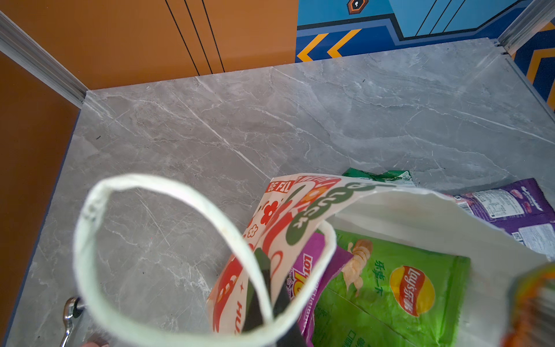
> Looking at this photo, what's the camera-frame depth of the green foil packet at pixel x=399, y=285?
19.1 centimeters.
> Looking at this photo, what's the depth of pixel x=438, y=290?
17.5 centimeters.
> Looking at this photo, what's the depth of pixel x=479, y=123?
43.0 centimeters.
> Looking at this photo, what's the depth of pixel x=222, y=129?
46.3 centimeters.
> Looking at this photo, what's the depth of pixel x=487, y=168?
39.1 centimeters.
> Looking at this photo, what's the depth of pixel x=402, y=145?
42.1 centimeters.
